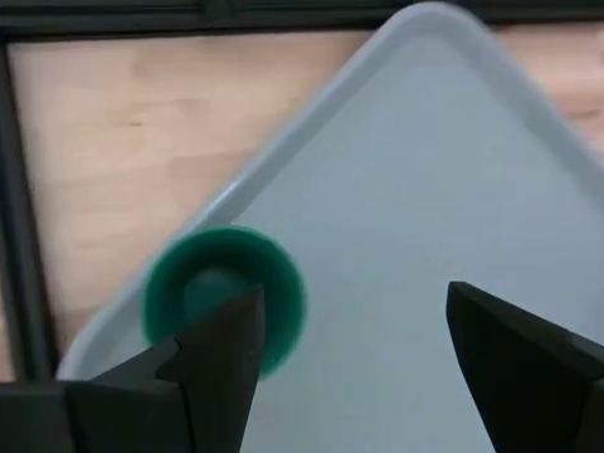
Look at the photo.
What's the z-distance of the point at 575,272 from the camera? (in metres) approximately 0.380 metres
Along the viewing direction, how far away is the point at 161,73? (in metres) approximately 0.313 metres
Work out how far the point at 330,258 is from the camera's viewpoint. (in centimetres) approximately 32.4 centimetres
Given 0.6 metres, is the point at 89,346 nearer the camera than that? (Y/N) Y
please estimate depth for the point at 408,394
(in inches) approximately 12.7 inches
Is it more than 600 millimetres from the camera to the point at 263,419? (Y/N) N
